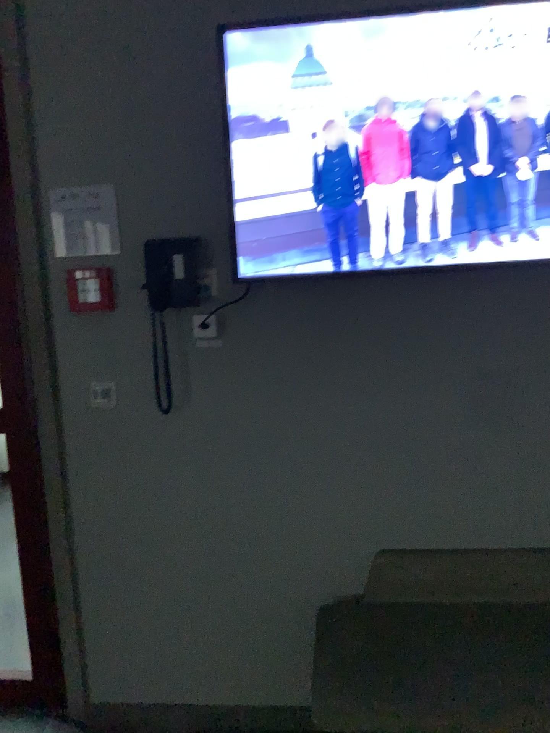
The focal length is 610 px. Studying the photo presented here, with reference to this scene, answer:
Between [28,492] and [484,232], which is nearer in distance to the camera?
[484,232]

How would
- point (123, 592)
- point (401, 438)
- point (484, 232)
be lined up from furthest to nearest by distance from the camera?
point (123, 592), point (401, 438), point (484, 232)

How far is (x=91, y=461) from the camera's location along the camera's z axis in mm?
2020

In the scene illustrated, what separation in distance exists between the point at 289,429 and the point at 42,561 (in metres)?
1.00

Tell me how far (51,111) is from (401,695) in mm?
1908

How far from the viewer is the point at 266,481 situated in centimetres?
196

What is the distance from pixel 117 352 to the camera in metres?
1.96

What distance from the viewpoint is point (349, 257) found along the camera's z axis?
1.77m

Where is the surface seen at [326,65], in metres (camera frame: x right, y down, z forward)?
(0.15, -0.82, 1.72)

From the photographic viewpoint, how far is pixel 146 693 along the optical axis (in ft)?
6.89

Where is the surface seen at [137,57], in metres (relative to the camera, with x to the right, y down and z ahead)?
(-0.41, -0.90, 1.84)

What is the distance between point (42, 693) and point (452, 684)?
1520 mm

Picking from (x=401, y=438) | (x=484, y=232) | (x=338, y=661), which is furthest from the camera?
(x=401, y=438)

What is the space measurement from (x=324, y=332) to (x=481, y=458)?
615 mm

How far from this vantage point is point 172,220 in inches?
74.4

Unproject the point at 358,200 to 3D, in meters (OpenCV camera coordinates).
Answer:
(0.24, -0.45, 1.75)

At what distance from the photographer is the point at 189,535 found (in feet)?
6.61

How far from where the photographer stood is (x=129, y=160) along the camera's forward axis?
6.16 feet

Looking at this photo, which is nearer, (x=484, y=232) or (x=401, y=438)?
(x=484, y=232)

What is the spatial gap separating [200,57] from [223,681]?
2.00 m

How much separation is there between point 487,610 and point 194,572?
92 centimetres

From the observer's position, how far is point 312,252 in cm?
177

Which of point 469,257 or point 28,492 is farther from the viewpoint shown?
point 28,492
